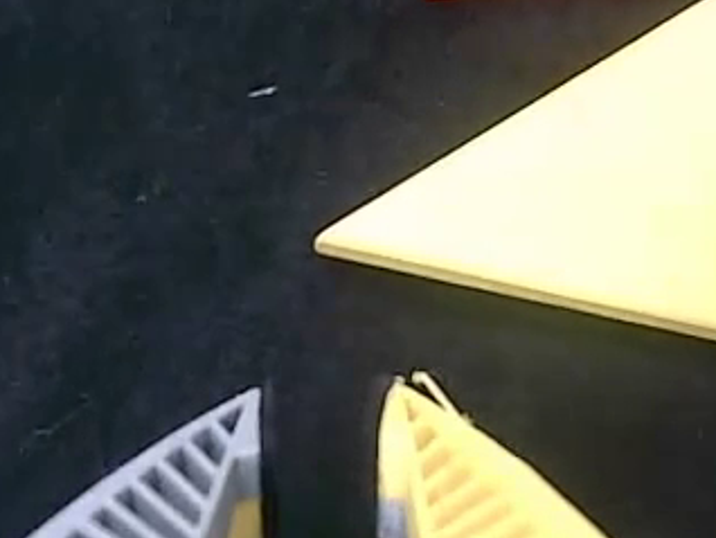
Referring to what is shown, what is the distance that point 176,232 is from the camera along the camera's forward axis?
147 mm

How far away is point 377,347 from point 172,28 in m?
0.057

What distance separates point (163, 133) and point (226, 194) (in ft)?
0.043

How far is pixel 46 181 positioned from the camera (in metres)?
0.147

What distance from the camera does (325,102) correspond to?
0.153 m

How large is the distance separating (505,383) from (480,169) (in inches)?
1.21

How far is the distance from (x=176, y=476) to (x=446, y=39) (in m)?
0.082

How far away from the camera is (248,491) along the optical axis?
0.374 ft

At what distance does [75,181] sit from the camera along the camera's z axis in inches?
5.80

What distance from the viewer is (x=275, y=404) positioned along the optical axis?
0.143m

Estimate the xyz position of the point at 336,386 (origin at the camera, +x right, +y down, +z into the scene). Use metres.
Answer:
(-0.003, 0.016, 0.144)

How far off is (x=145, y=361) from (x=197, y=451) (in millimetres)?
31

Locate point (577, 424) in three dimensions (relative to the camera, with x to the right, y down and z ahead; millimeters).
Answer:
(31, 22, 146)

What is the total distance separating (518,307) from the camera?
5.87 inches

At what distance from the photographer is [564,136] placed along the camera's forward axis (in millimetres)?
149

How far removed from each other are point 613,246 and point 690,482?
0.114 feet

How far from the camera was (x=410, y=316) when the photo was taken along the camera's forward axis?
0.484 feet

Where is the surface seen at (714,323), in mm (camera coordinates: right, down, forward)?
(50, 8, 145)
